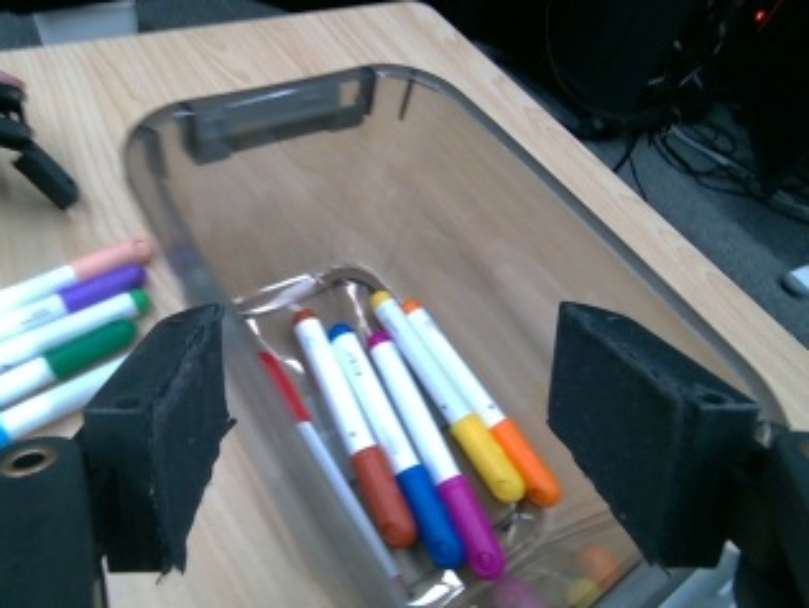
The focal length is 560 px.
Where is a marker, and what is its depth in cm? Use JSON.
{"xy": [542, 486], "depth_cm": 27.2}
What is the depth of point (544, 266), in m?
0.262
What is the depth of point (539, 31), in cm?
151.2
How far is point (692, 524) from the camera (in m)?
0.071
